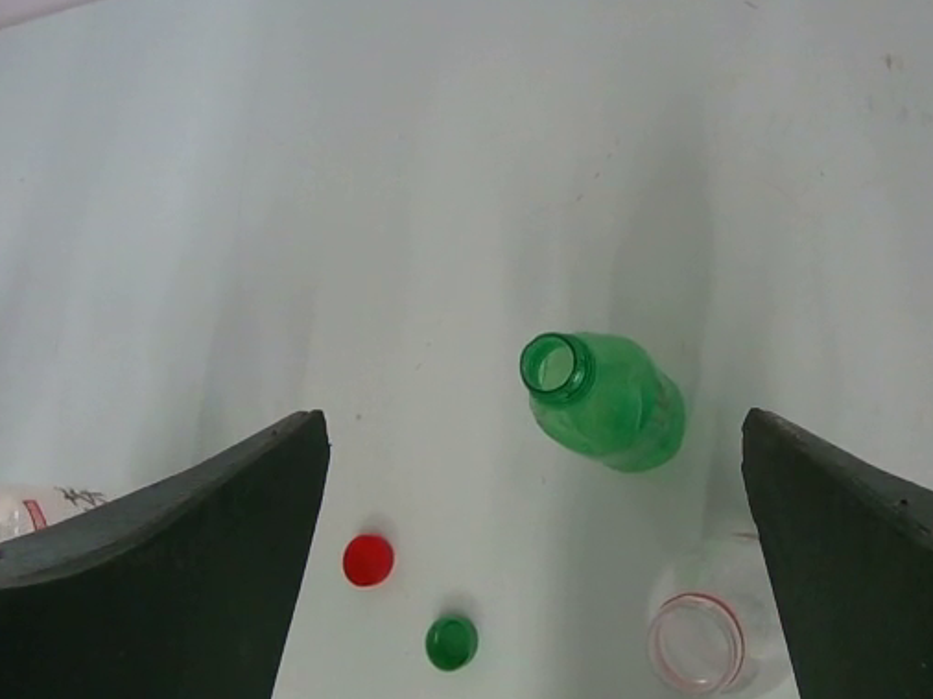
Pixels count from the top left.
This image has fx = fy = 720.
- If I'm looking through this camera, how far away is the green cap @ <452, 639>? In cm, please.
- Depth: 43.4 centimeters.
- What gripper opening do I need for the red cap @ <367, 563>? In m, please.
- About 0.033 meters.
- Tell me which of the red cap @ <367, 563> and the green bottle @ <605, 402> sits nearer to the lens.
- The green bottle is nearer.
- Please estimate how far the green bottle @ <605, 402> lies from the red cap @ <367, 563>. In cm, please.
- roughly 24.3 centimeters
